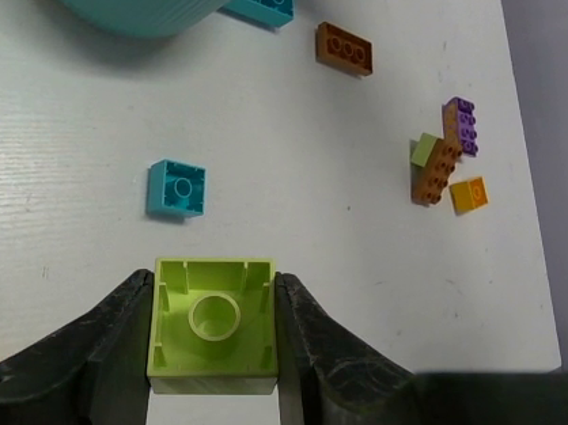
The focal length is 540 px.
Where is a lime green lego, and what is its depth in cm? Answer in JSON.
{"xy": [214, 329], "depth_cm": 14.4}
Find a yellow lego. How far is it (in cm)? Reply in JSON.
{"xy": [468, 193], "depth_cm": 56.8}
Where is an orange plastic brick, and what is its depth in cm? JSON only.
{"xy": [344, 50], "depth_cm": 48.0}
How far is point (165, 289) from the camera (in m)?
0.145
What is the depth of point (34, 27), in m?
0.321
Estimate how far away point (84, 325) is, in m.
0.103
